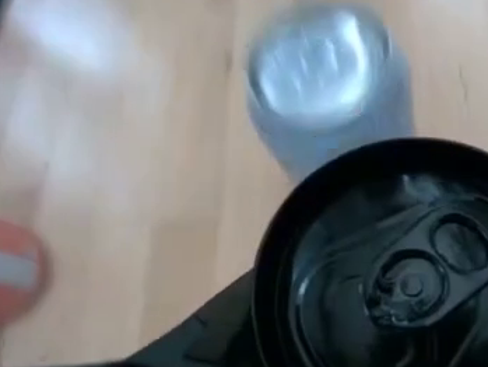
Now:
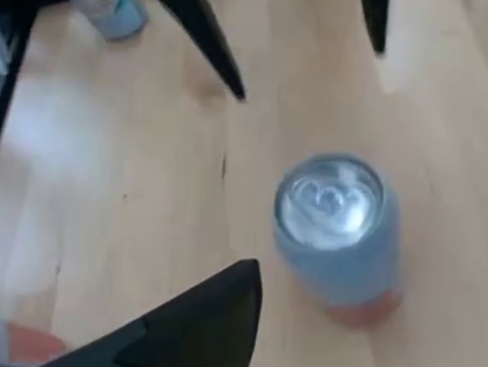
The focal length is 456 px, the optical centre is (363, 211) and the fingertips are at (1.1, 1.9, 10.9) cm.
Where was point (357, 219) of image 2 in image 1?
[351, 77]
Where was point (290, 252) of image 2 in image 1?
[261, 120]
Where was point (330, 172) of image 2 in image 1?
[324, 25]
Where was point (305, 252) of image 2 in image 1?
[282, 119]
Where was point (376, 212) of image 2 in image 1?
[377, 70]
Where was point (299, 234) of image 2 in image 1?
[276, 97]
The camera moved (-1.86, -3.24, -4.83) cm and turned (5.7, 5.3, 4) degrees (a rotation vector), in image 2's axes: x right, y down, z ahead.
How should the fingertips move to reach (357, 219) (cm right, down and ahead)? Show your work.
Match in image 1: (351, 77)
Lens distortion: small
Corrected for the turn = (351, 77) rotated by (-5.7, -5.3, -4) degrees = (302, 127)
Parallax in y = 127 - 219 = -92 px
Pixels from centre = 127 - 211 = -84 px
Depth = (focal length × move down - pixels from centre × move ahead) / parallax = (456 × (-3.24) - (-84) × (-4.83)) / (-92) = (-1477.44 - 405.72) / (-92) = -1883.16 / (-92) = 20.5 cm
Right of the camera = (x - centre x) × depth / focal length = (357 - 363) × 20.5 / 456 = -0.3 cm
Down from the camera = (y - centre y) × depth / focal length = (219 - 211) × 20.5 / 456 = 0.4 cm
From the fingertips = (right, down, depth) - fingertips = (-0.3, 0.4, 20.5) - (1.1, 1.9, 10.9) = (-1.4, -1.5, 9.6) cm
Between the fingers? no
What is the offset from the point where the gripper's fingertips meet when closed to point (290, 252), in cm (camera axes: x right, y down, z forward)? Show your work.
Match in image 1: (261, 120)
Lens distortion: small
Corrected for the turn = (261, 120) rotated by (-5.7, -5.3, -4) degrees = (213, 174)
Parallax in y = 174 - 252 = -78 px
Pixels from centre = 174 - 211 = -37 px
Depth = (focal length × move down - pixels from centre × move ahead) / parallax = (456 × (-3.24) - (-37) × (-4.83)) / (-78) = (-1477.44 - 178.71) / (-78) = -1656.15 / (-78) = 21.2 cm
Right of the camera = (x - centre x) × depth / focal length = (290 - 363) × 21.2 / 456 = -3.4 cm
Down from the camera = (y - centre y) × depth / focal length = (252 - 211) × 21.2 / 456 = 1.9 cm
From the fingertips = (right, down, depth) - fingertips = (-3.4, 1.9, 21.2) - (1.1, 1.9, 10.9) = (-4.5, 0.0, 10.3) cm
Between the fingers? no
